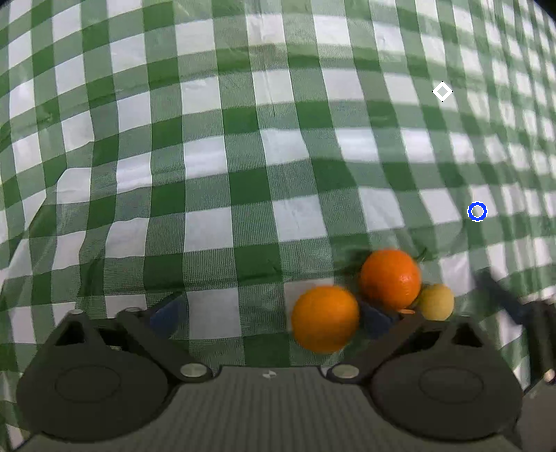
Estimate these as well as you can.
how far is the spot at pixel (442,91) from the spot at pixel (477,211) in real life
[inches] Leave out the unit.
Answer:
5.1
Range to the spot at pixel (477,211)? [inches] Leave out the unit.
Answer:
6.9
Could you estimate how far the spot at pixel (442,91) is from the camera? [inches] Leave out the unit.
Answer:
7.7
